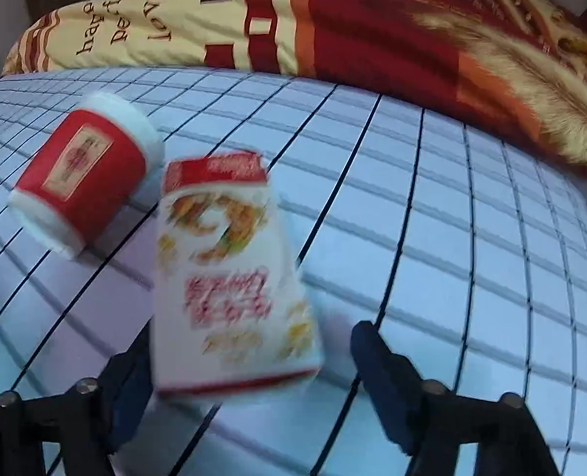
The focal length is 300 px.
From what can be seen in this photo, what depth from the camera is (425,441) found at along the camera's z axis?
0.173ft

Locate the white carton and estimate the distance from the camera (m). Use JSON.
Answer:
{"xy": [233, 280], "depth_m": 0.098}

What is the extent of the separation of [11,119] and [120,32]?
216 mm

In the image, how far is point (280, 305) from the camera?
93 millimetres

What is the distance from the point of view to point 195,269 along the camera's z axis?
0.100 meters

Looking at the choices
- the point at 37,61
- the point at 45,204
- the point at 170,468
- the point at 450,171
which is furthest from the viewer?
the point at 37,61

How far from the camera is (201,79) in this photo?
0.289 m

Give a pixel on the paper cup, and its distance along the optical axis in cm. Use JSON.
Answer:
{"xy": [87, 180], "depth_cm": 11.9}

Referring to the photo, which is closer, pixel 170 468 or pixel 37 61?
pixel 170 468

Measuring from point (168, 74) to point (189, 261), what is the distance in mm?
307

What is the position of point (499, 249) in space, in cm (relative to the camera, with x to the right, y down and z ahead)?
(13.0, 0.6, 15.9)

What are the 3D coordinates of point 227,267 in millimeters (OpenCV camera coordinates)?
(-23, 10, 101)

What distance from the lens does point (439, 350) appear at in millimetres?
119

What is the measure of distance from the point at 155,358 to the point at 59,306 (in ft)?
0.292

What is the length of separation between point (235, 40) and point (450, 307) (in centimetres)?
34.9

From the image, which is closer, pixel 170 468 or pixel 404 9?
pixel 170 468

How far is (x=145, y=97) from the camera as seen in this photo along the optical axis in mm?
264

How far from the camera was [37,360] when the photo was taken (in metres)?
0.099

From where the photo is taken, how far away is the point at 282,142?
0.211 m
